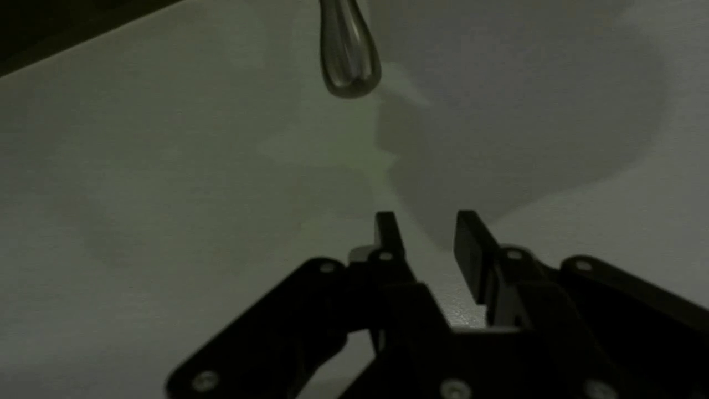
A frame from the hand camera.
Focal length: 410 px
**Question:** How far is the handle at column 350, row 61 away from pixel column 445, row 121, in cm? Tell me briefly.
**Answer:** ~14.7 cm

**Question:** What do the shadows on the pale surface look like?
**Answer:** They are soft-edged, overlapping grey patches.

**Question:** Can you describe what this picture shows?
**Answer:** A dim view of a black two-fingered gripper over a pale surface, with a shiny, rounded metal object at the top and a dark area in the upper left corner.

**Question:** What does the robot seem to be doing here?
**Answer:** It may be reaching toward the shiny metal object with its gripper open, though the exact task isn't clear.

